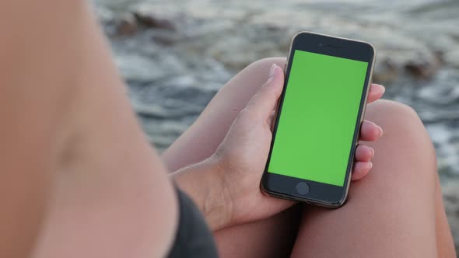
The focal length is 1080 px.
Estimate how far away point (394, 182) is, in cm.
80.6
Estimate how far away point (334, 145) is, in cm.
85.2
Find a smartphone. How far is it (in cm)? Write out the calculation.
Position in the image: (318, 119)
Edge pixels: (301, 200), (335, 36)
Span in the image = √((335 − 301)² + (200 − 36)²) = 167 px
True span ≈ 13.3 cm
Distance = focal length × true span / span in the image = 1080 × 13.3 / 167 = 86.0 cm
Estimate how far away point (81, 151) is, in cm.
55.1
